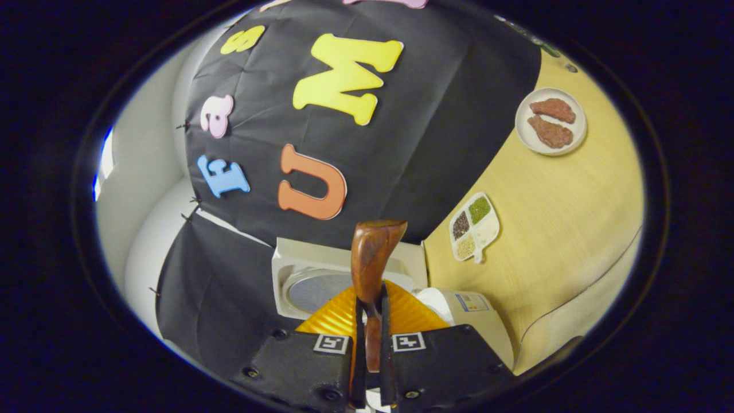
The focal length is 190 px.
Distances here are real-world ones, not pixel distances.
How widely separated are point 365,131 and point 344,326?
21.84 inches

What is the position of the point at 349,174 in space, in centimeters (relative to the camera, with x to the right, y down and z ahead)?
(-6.1, -13.4, 59.1)

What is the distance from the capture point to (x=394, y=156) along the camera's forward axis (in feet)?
1.79

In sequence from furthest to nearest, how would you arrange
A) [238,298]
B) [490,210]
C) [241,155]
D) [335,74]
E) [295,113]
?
[238,298]
[241,155]
[295,113]
[335,74]
[490,210]

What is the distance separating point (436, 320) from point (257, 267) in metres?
1.00

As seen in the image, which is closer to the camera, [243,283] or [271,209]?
[271,209]

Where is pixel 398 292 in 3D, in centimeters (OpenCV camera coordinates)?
(2.2, 6.7, 11.9)

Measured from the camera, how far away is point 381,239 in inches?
3.89

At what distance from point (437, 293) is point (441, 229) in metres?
0.38

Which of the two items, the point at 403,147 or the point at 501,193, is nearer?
the point at 501,193

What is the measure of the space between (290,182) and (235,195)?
0.33m

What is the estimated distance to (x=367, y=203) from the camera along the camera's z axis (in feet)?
2.07

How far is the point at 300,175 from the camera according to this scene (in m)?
0.63

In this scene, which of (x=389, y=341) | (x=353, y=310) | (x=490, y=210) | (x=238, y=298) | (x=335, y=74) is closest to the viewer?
(x=389, y=341)

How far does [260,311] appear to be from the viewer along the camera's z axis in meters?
0.75

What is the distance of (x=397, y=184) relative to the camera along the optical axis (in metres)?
0.59

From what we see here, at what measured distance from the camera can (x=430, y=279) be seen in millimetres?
494

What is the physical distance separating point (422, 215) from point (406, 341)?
0.61m

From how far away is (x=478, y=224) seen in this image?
372 millimetres

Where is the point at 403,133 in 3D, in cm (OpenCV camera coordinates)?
(10.7, -26.3, 50.0)

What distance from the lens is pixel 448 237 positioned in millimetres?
511

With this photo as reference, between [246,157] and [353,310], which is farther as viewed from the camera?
[246,157]

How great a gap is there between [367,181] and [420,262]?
0.34 m
